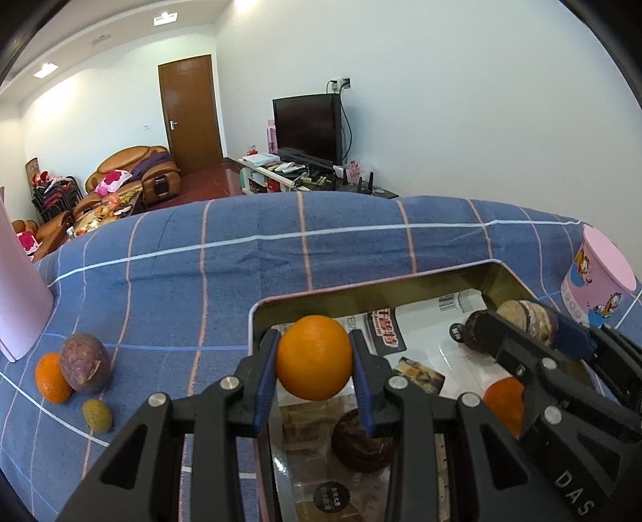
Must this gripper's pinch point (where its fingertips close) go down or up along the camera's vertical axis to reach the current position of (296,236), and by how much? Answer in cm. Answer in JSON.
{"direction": "up", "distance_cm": 6.6}

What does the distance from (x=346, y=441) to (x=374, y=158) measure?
1432 mm

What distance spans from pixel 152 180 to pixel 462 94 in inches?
122.69

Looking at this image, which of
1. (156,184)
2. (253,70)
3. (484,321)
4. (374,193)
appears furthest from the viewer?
(156,184)

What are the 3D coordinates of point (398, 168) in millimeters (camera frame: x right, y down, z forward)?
(450, -561, 1165)

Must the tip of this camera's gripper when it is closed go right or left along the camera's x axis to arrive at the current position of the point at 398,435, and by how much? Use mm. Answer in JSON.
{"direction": "right", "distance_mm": 25}

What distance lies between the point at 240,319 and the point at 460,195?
3.626 feet

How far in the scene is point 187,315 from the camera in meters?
0.19

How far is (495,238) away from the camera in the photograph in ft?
0.65

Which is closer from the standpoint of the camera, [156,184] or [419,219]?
[419,219]

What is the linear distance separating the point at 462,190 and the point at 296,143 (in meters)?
1.20

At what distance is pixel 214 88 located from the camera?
2956mm

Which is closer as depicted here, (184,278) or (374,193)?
(184,278)

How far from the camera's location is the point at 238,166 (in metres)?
3.40

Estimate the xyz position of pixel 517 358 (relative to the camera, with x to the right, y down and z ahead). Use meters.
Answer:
(0.081, 0.033, 0.068)

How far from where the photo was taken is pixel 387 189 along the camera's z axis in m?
1.29

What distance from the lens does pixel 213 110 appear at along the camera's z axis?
3.18 meters

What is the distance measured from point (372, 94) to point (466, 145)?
61.0 cm

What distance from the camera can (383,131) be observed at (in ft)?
3.70

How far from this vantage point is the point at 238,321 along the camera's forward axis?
0.605 feet

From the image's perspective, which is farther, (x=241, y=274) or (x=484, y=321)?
(x=241, y=274)

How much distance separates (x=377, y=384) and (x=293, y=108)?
1.82 m

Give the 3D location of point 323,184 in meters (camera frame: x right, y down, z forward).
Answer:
(0.052, -0.503, 1.305)

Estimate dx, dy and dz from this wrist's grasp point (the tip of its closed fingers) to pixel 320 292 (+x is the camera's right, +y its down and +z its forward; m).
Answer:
(0.004, -0.024, 0.020)

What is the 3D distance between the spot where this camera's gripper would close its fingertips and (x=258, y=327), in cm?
3.4

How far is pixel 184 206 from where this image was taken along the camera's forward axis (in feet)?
0.72

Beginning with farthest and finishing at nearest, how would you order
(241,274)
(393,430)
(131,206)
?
(131,206), (241,274), (393,430)
